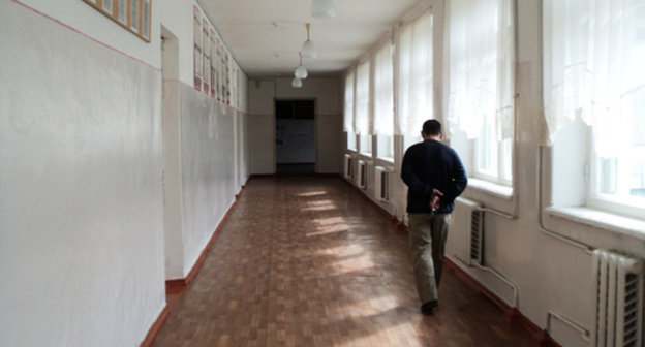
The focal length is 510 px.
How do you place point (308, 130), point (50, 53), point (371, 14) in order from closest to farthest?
point (50, 53) < point (371, 14) < point (308, 130)

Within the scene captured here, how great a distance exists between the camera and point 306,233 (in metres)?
7.77

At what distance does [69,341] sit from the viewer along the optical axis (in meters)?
2.20

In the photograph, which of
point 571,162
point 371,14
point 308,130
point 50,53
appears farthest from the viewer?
point 308,130

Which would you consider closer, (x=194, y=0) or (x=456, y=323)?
(x=456, y=323)

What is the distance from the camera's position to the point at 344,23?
820 centimetres

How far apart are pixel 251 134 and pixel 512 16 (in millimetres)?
13984

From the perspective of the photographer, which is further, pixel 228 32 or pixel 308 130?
pixel 308 130

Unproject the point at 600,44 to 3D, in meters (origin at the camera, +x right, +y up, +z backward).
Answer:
(1.57, 0.73, -2.91)

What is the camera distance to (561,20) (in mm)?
3285

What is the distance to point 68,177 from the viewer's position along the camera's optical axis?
220 cm

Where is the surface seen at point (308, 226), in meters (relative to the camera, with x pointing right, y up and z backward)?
(-0.23, -0.87, -8.37)

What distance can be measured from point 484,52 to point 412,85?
249 centimetres

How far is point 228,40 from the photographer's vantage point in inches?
381

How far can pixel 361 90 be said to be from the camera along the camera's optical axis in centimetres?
1254

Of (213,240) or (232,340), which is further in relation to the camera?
(213,240)

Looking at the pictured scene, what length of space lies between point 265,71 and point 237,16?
7697 millimetres

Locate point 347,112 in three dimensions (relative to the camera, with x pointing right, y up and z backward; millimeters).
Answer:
(750, 1820, -15195)

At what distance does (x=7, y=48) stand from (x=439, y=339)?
10.6 feet

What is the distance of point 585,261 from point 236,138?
977 cm

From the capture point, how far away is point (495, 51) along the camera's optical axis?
437 centimetres

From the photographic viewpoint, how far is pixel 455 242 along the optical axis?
5117 mm

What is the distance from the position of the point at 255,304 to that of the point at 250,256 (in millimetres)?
1845
